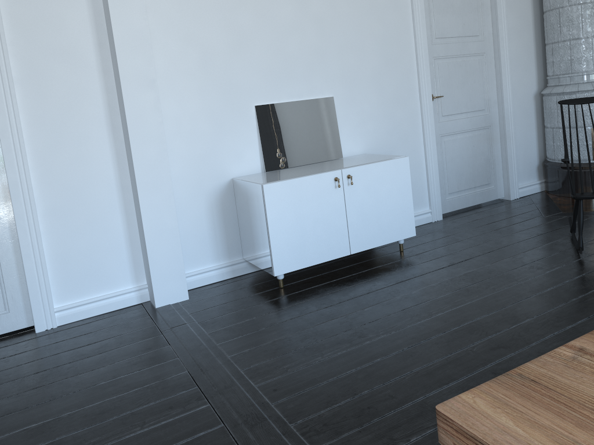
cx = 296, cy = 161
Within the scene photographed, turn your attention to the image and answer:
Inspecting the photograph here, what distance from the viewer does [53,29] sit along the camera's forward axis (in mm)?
3167

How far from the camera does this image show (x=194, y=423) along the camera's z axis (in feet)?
6.75

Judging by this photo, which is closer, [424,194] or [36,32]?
[36,32]

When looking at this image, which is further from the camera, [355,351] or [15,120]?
[15,120]

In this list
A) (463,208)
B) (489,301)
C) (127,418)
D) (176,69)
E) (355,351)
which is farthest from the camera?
(463,208)

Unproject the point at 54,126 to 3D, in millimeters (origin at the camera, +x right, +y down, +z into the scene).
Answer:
(-1515, -220, 3195)

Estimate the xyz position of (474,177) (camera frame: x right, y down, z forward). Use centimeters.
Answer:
(173, 15, 500)

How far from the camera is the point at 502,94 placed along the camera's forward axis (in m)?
5.04

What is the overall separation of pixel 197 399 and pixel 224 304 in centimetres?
106

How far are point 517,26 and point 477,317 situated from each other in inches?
137

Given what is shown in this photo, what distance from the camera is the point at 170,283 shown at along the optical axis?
3380 mm

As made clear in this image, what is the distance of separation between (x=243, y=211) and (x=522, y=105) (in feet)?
10.6

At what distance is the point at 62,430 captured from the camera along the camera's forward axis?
6.93ft

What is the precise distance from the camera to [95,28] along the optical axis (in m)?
3.28

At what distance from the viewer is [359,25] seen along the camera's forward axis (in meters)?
4.23

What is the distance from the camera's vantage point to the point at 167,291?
11.1ft

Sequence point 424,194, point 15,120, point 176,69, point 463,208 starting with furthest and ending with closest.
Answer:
1. point 463,208
2. point 424,194
3. point 176,69
4. point 15,120

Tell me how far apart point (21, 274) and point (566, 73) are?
4881 millimetres

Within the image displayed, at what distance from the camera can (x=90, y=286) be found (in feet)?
11.0

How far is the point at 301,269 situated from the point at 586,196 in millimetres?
2006

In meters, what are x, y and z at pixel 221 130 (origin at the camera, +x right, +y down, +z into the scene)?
(-0.55, -0.23, 3.71)

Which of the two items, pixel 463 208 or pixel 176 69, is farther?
pixel 463 208

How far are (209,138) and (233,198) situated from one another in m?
0.48
